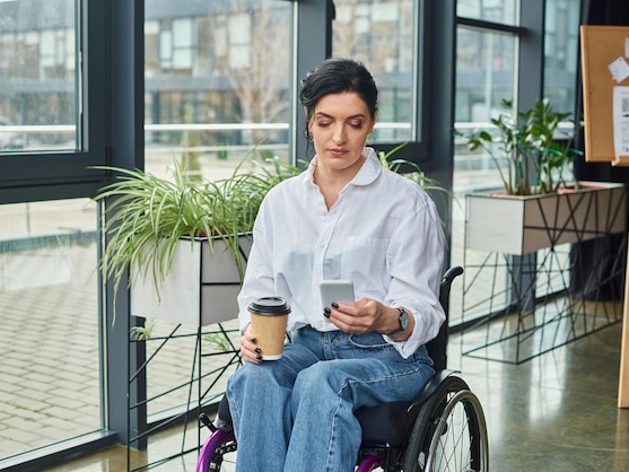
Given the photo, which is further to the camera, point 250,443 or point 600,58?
point 600,58

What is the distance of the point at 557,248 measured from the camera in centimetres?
602

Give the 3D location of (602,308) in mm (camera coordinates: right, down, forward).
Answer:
(1660, 420, 5757)

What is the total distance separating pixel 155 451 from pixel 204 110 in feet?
3.93

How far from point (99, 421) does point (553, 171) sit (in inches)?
147

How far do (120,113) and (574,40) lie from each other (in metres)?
3.73

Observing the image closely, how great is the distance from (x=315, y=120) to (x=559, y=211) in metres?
2.63

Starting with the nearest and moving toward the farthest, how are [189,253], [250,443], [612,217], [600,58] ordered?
[250,443]
[189,253]
[600,58]
[612,217]

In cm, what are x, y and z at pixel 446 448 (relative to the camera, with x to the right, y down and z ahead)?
(45, 72, 337)

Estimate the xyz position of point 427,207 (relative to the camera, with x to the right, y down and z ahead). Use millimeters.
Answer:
(261, -67, 2307)

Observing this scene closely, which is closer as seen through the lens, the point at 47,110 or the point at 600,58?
the point at 47,110

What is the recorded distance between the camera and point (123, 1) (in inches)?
121

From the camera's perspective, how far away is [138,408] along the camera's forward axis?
3.26 meters

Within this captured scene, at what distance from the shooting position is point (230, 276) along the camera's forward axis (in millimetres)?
2818

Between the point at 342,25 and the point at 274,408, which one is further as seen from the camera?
the point at 342,25

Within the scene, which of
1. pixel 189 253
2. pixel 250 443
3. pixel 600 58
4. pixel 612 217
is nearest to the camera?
pixel 250 443

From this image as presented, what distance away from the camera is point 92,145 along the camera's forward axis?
308 centimetres

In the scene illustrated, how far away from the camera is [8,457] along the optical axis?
301 cm

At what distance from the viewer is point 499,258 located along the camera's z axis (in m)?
5.65

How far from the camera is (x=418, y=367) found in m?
2.24

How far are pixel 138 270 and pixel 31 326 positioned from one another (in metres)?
0.47

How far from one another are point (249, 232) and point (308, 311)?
61 centimetres

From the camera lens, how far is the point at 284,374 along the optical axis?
2.18 meters
